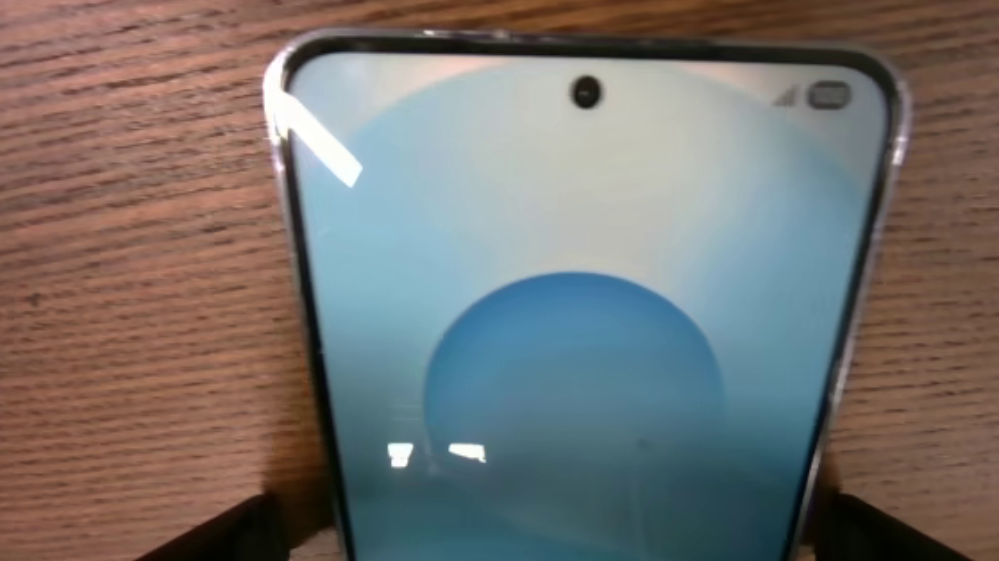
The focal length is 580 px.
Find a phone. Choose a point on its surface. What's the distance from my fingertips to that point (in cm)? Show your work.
Where the fingertips would meet: pixel (552, 525), depth ~ 9.5 cm
Phone: pixel (583, 204), depth ~ 7.1 cm
Ahead = object depth - fingertip depth = 7.1 - 9.5 = -2.4 cm
Right of the fingertips ~ 0.4 cm
Down from the fingertips ~ -4.8 cm
Straight-line distance = sqrt(ahead**2 + right**2 + down**2) = sqrt((-2.4)**2 + 0.4**2 + (-4.8)**2) = 5.4 cm
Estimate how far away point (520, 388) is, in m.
0.080
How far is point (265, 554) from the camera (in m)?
0.087
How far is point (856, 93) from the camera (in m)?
0.069
